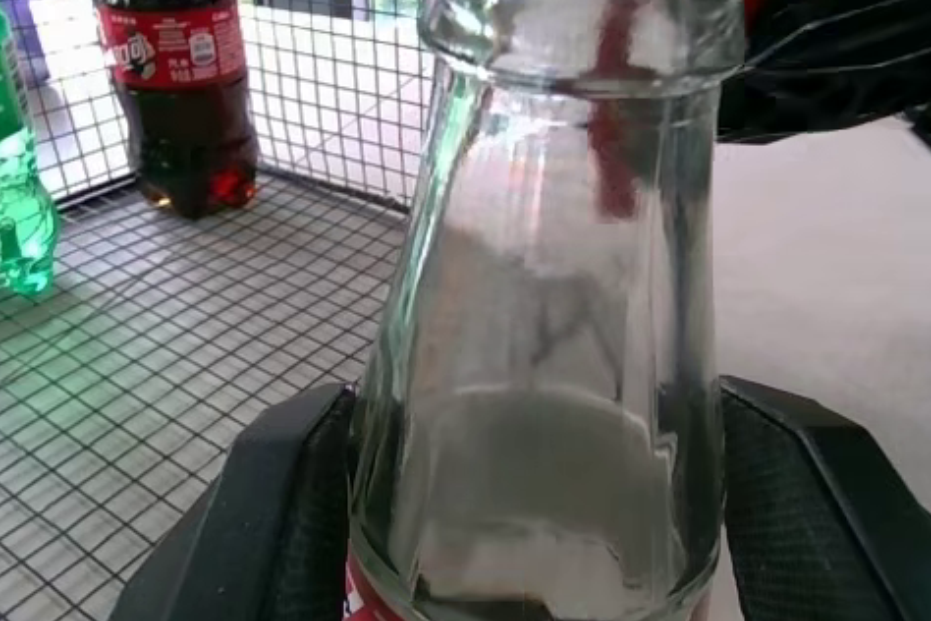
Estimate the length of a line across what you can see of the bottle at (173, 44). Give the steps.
True span ≈ 5.6 cm
Opposite edges: (109, 58), (239, 30)
Apparent span = √((239 − 109)² + (58 − 30)²) = 133 px
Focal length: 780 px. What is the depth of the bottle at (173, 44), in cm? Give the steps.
Depth = focal length × true span ÷ apparent span = 780 × 5.6 ÷ 133 = 32.8 cm
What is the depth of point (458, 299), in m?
0.082
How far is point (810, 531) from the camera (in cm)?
7.2
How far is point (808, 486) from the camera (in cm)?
7.3
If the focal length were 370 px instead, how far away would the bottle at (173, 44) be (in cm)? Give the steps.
Depth = focal length × true span ÷ apparent span = 370 × 5.6 ÷ 133 = 15.6 cm
